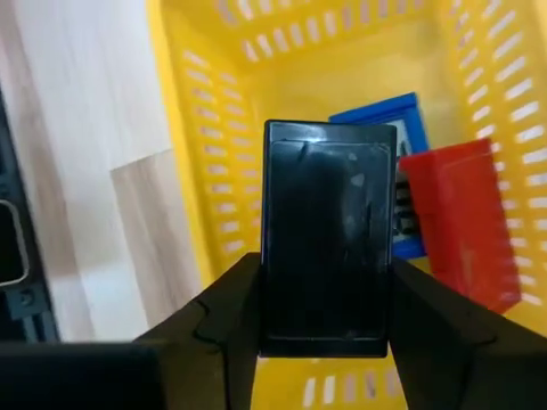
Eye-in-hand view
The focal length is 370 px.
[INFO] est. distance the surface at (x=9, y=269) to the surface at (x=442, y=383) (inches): 8.0
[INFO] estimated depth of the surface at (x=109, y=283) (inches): 7.7
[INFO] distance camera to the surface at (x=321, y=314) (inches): 3.6
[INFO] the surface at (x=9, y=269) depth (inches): 7.4
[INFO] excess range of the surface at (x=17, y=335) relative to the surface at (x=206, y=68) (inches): 2.6
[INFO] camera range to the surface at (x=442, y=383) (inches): 2.6
